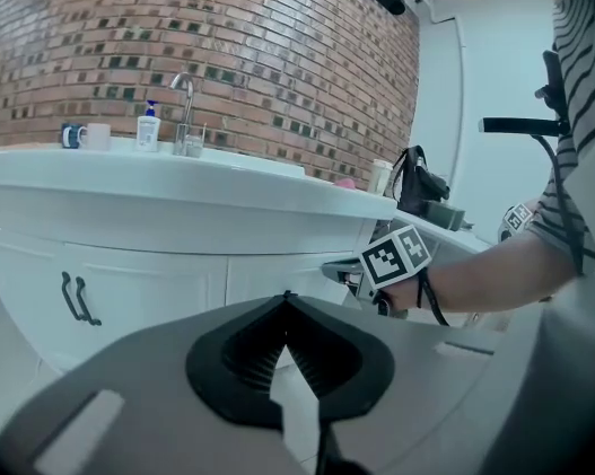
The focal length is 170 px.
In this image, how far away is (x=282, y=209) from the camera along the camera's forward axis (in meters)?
0.24

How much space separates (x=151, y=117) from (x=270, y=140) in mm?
453

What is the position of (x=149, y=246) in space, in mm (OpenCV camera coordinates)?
(-218, 20, 203)

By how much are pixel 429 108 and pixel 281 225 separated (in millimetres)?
1453

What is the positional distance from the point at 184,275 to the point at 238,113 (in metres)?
0.61

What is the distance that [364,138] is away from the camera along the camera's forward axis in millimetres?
850

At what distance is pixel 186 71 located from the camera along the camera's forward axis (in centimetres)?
36.3

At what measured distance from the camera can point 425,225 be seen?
536 mm

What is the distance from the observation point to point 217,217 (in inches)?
9.00

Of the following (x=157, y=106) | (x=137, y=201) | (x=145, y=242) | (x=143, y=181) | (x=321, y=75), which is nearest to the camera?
(x=143, y=181)

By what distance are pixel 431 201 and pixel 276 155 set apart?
0.71m

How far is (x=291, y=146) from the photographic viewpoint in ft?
2.26

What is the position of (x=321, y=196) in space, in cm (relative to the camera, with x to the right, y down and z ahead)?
(3.7, -6.3, 25.9)

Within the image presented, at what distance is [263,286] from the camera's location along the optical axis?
1.101 ft

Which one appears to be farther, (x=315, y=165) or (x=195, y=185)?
(x=315, y=165)

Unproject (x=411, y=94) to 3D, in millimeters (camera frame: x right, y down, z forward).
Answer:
(873, -1022, 872)

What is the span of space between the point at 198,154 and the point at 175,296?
0.48 m

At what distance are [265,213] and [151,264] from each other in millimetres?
202

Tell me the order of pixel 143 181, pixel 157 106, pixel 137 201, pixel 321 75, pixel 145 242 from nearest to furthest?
pixel 143 181 → pixel 137 201 → pixel 145 242 → pixel 157 106 → pixel 321 75

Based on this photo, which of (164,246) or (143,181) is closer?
(143,181)

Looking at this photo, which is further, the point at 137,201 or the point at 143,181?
the point at 137,201

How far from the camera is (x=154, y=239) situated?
0.20 metres

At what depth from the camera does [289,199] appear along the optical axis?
0.24 metres
